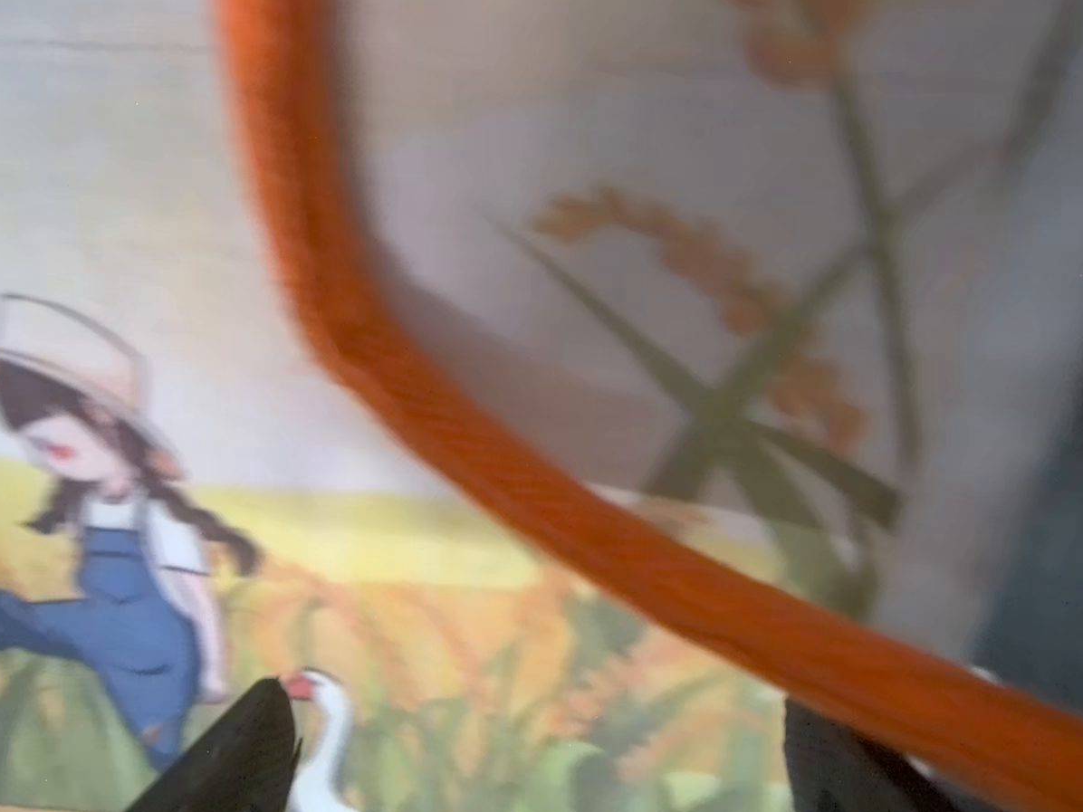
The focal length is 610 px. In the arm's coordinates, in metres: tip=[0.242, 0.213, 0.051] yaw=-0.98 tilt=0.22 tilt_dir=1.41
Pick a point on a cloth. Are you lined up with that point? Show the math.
Cloth: pixel (119, 630)
Where the gripper would land: (564, 616)
Gap right in the image ≈ -0.101 m
Gap up in the image ≈ -0.018 m
Image right, in the arm's axes = (cos(yaw), sin(yaw)) = (cos(-0.98), sin(-0.98)) = (0.557, -0.830)
Image up, in the arm's axes = (-sin(yaw), cos(yaw)) = (0.830, 0.557)
Move = gap right · image right + gap up · image up = -0.101 · (0.557, -0.830) + (-0.018) · (0.830, 0.557) = (-0.071, 0.074) m
Target = tip + move = (0.242, 0.213) + (-0.071, 0.074) = (0.171, 0.287) m
Length of the move = √((-0.071)² + 0.074²) = 0.103 m
Lined up (within 0.02 m)? 0.103 ≥ 0.02, so no
